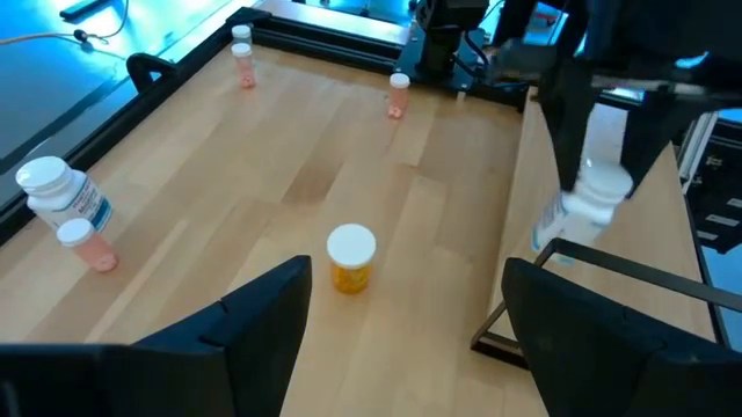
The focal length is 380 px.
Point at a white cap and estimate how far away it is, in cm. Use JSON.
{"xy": [350, 257], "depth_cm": 33.5}
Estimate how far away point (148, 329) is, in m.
0.35
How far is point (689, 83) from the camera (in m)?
0.26
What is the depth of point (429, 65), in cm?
60.1
